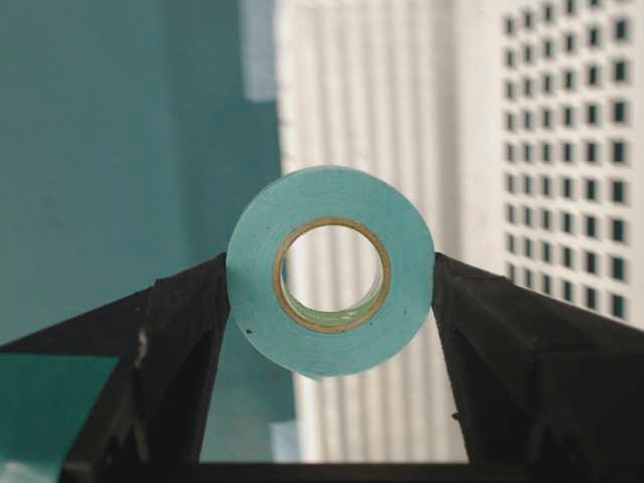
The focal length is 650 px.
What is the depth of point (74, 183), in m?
0.32
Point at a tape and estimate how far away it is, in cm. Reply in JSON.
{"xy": [314, 342], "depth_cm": 16.0}
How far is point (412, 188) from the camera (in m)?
0.34
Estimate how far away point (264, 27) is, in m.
0.32
